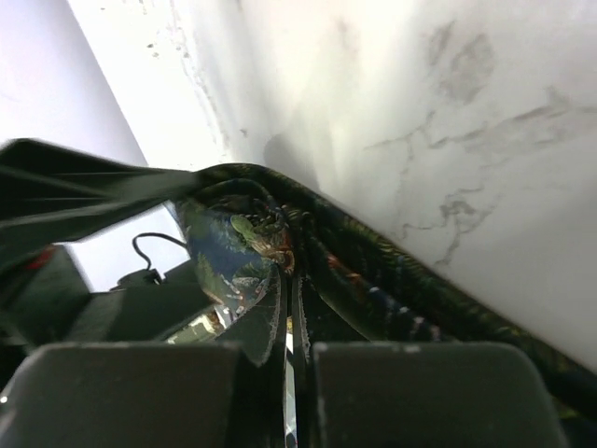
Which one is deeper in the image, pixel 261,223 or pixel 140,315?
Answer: pixel 140,315
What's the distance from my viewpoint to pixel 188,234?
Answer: 0.156 meters
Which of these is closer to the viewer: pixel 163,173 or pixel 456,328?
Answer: pixel 456,328
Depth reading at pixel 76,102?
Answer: 0.624 meters
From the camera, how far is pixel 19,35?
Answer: 0.545 meters
